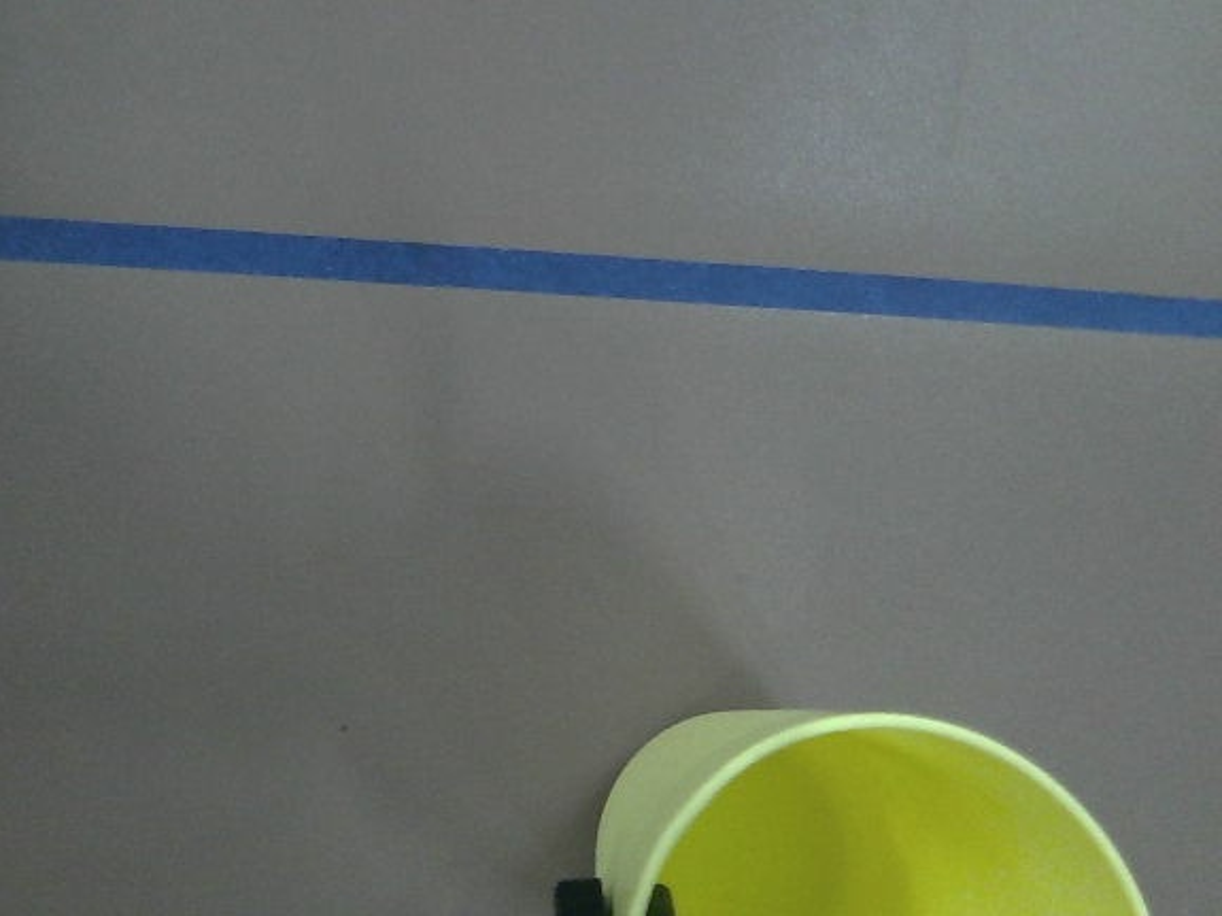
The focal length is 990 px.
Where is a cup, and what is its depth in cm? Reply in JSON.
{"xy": [870, 821], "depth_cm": 20.9}
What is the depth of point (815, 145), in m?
0.24
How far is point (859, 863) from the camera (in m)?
0.21
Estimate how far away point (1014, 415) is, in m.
0.24
